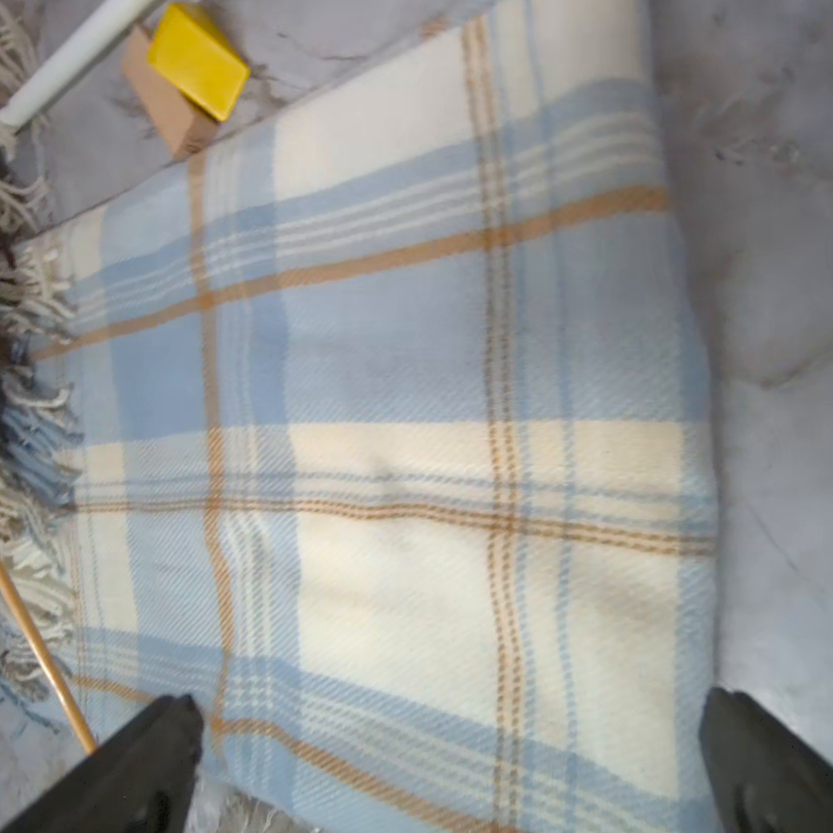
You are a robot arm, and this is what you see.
The yellow block located at (190,54) relative to the end effector axis, up/down, as seen from the wrist camera (mm)? Tell me briefly.
=> Estimate: 116 mm up.
Do I correct left or right to get aligned with the yellow block located at (190,54)? Tell me briefly.
=> Looks like left.
